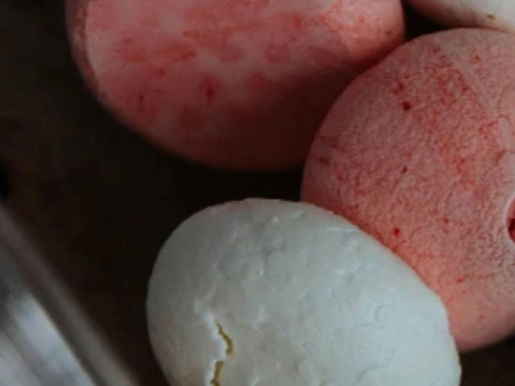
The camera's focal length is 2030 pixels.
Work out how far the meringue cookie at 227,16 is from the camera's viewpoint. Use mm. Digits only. 246
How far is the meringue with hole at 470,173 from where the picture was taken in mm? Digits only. 238
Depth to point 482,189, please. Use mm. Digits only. 238
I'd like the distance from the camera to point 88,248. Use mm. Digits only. 262
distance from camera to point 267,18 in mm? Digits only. 246
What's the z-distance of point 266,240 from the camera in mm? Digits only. 235
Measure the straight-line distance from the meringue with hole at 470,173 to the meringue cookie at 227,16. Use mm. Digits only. 36
